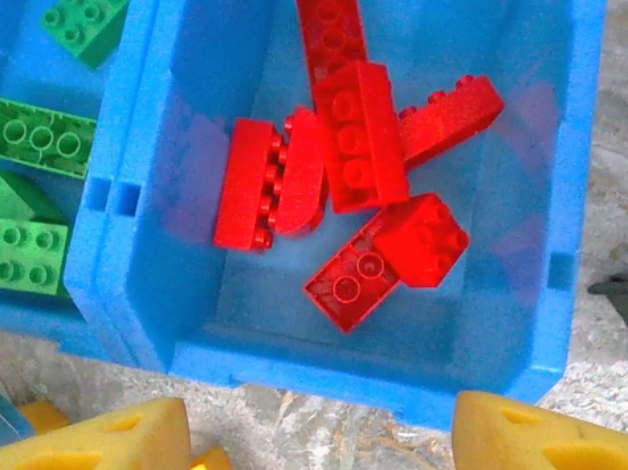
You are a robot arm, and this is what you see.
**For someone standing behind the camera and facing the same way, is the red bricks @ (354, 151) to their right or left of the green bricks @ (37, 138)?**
Right

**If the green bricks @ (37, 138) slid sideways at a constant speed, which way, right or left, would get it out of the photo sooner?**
Left

